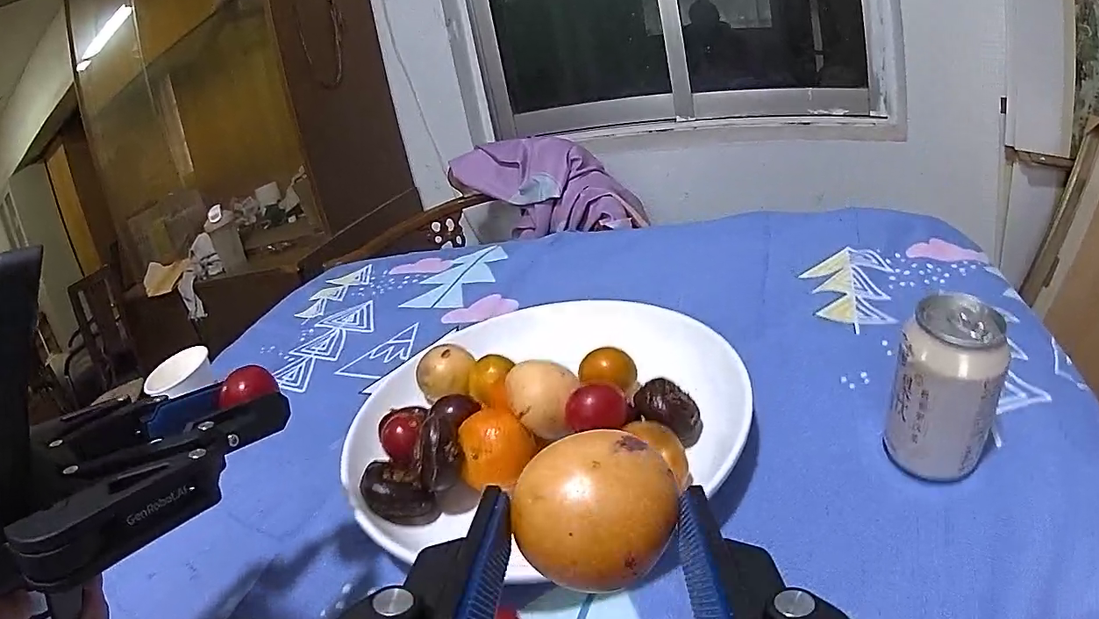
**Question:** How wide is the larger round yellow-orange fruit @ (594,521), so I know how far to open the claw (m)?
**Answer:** 0.036

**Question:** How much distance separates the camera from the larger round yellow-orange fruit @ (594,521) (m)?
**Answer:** 0.110

